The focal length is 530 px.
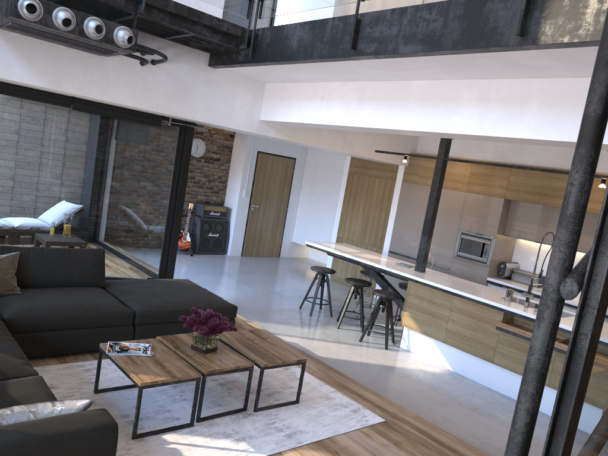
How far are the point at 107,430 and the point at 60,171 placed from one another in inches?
182

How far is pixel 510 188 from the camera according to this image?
7.19 m

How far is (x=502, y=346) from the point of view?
17.5 ft

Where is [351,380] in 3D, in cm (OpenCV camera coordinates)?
(43, 132, 480)

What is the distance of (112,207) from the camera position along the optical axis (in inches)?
247

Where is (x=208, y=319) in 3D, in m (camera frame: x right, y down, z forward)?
(-0.66, 0.58, 3.65)

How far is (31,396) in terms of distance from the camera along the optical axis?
262cm

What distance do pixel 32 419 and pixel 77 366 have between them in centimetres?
193

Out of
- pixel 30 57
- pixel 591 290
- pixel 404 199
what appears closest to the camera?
pixel 591 290

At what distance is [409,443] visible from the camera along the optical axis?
11.8 ft

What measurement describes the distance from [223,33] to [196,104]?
97 cm

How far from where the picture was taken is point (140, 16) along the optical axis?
15.3ft

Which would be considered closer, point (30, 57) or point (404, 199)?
point (30, 57)

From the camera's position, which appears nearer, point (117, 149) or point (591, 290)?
point (591, 290)

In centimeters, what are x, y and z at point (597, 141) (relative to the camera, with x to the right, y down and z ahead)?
(31, -10, 56)

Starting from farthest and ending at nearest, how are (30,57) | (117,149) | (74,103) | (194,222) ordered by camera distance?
(194,222)
(117,149)
(74,103)
(30,57)

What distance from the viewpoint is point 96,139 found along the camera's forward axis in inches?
239

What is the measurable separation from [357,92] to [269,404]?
10.3 ft

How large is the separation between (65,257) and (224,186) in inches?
241

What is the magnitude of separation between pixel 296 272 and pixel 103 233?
14.3 feet

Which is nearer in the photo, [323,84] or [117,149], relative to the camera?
[323,84]

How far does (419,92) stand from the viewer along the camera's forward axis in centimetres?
470

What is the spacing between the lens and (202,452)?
306 cm
